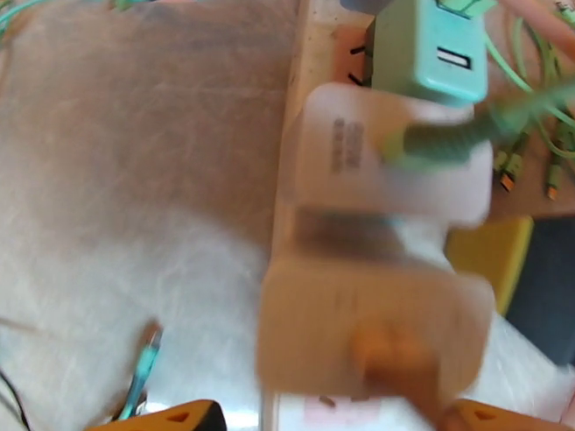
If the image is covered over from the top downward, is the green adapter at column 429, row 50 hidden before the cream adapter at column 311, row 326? Yes
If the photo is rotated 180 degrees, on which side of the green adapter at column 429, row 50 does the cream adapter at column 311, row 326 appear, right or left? Right
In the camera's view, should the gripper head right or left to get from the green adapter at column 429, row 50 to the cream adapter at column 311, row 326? Left
